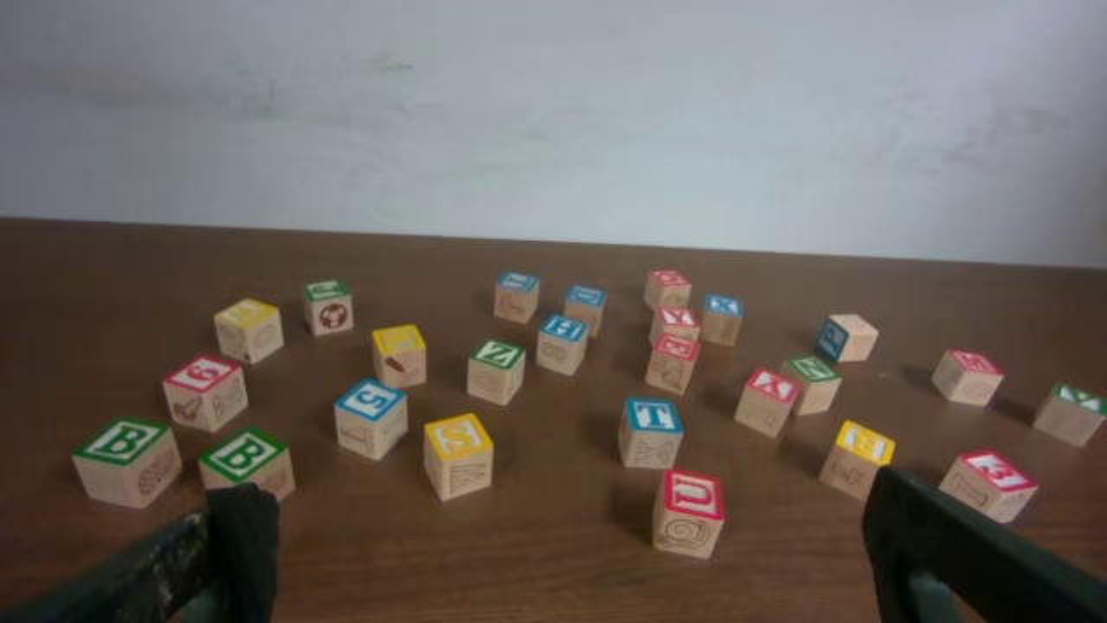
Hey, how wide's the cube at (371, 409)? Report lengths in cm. 4.5 centimeters
